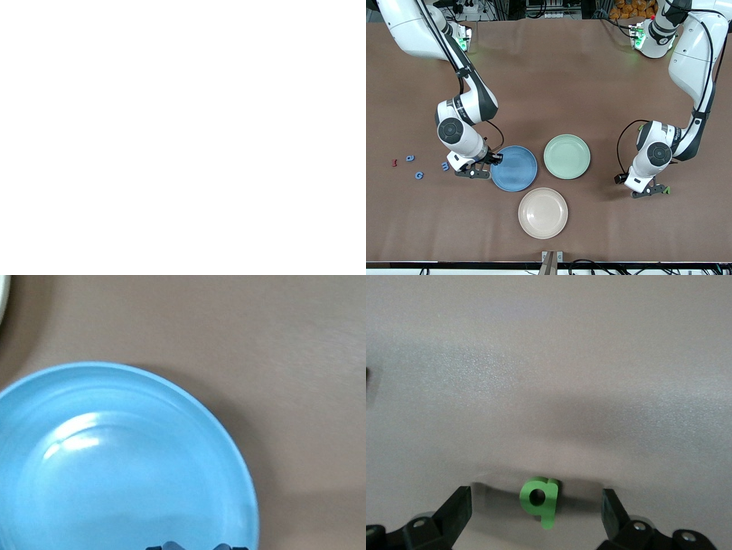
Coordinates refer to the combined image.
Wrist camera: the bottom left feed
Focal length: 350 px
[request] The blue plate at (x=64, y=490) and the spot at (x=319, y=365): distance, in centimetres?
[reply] 19.1 cm
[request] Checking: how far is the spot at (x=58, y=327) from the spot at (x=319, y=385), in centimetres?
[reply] 17.6 cm
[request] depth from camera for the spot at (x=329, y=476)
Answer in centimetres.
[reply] 21.9 cm
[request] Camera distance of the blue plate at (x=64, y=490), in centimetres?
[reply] 24.9 cm
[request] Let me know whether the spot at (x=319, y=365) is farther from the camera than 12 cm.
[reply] yes
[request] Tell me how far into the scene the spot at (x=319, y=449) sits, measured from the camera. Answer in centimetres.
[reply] 22.0 cm
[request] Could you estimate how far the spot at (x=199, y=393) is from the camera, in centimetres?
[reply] 23.1 cm
